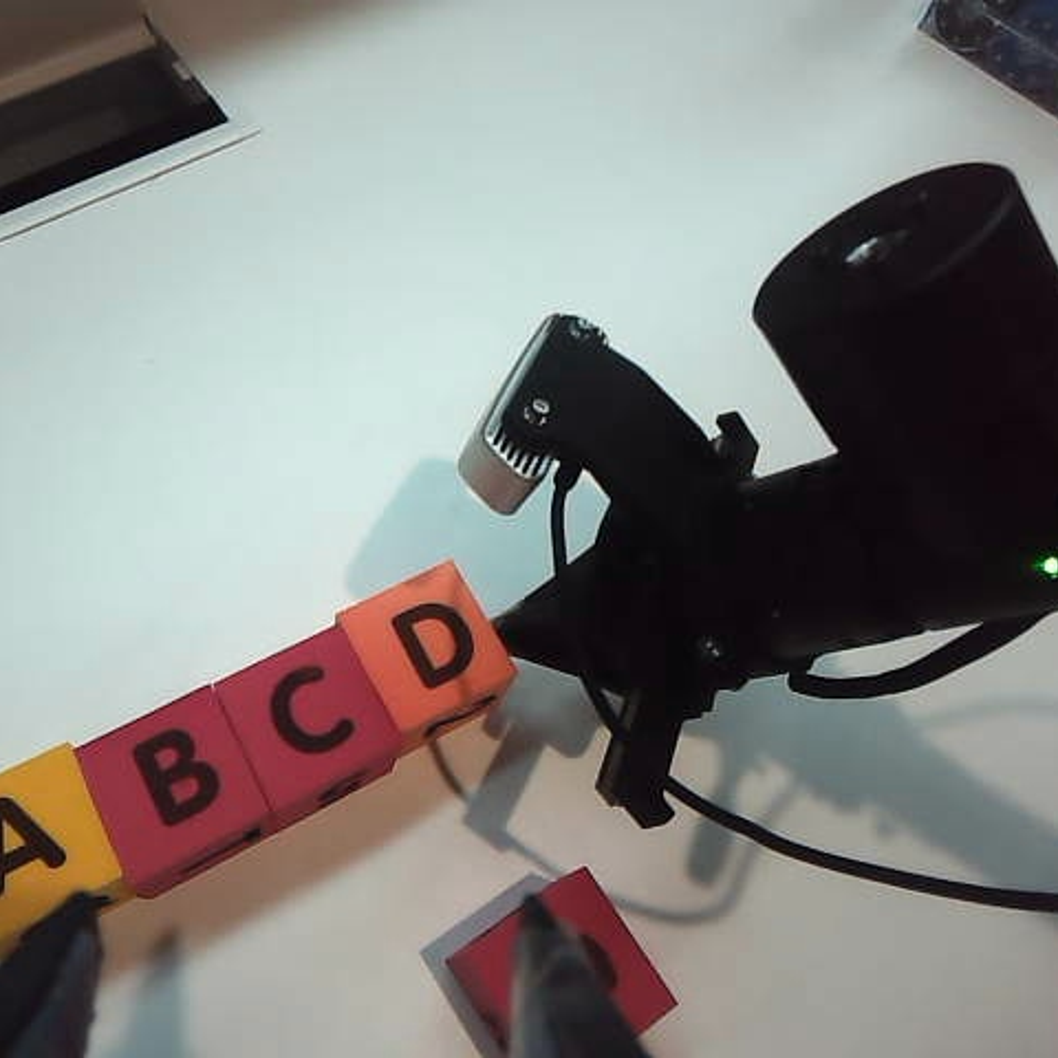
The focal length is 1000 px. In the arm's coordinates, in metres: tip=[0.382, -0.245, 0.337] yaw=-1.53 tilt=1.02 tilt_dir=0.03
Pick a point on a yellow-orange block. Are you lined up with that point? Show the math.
Yellow-orange block: pixel (16, 843)
Where the gripper would land if it went straight down: (345, 1052)
Error right in the image ~ -0.110 m
Error up in the image ~ 0.057 m
Image right, in the arm's axes = (cos(yaw), sin(yaw)) = (cos(-1.53), sin(-1.53)) = (0.041, -0.999)
Image up, in the arm's axes = (-sin(yaw), cos(yaw)) = (0.999, 0.041)
Move = error right * image right + error up * image up = -0.110 * (0.041, -0.999) + 0.057 * (0.999, 0.041) = (0.052, 0.112) m
Target = tip + move = (0.382, -0.245) + (0.052, 0.112) = (0.434, -0.133) m
Distance to move = sqrt(0.052**2 + 0.112**2) = 0.123 m
Lined up (within 0.02 m)? 0.123 >= 0.02, so no
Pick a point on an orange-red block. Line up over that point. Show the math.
Orange-red block: pixel (433, 649)
Where the gripper would land if it went straight down: (345, 1052)
Error right in the image ~ 0.026 m
Error up in the image ~ 0.129 m
Image right, in the arm's axes = (cos(yaw), sin(yaw)) = (cos(-1.53), sin(-1.53)) = (0.041, -0.999)
Image up, in the arm's axes = (-sin(yaw), cos(yaw)) = (0.999, 0.041)
Move = error right * image right + error up * image up = 0.026 * (0.041, -0.999) + 0.129 * (0.999, 0.041) = (0.130, -0.021) m
Target = tip + move = (0.382, -0.245) + (0.130, -0.021) = (0.512, -0.266) m
Distance to move = sqrt(0.130**2 + (-0.021)**2) = 0.132 m
Lined up before moving (within 0.02 m)? 0.132 >= 0.02, so no
